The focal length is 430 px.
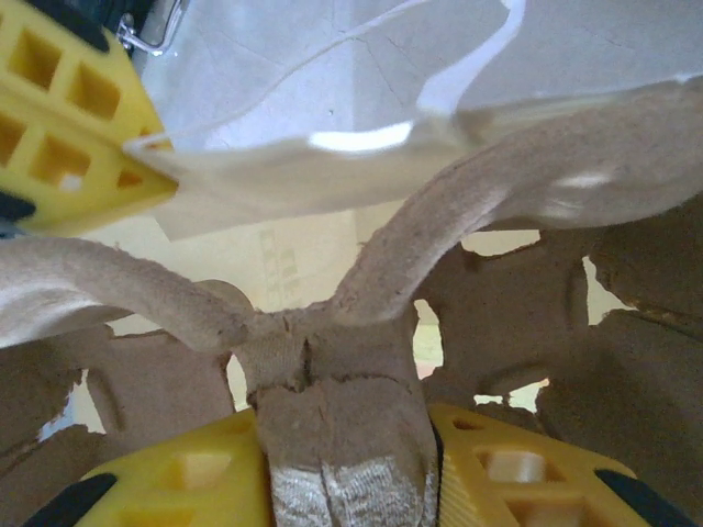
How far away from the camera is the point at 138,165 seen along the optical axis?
4.30 inches

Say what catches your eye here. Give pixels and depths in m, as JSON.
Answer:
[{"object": "cup tray", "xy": [331, 374], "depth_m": 0.068}]

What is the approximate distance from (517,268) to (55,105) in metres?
0.109

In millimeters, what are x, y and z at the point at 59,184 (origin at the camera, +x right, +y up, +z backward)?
(-65, 18, -97)

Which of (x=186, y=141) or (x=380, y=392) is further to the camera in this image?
(x=186, y=141)

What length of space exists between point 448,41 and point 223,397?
305 millimetres

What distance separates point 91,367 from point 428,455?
0.092 meters

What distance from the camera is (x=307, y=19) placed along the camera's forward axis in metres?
0.360

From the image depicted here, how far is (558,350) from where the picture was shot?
0.357 feet

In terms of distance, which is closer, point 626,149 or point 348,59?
point 626,149

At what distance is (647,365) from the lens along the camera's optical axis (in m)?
0.101

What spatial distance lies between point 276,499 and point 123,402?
0.070 meters

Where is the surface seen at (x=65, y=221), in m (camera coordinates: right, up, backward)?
(-0.064, 0.010, -0.097)

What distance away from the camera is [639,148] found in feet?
0.198

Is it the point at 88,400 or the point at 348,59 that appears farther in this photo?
the point at 348,59

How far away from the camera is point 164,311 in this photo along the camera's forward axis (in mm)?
63

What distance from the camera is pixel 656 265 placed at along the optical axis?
9.7 centimetres

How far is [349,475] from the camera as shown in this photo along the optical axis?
60mm
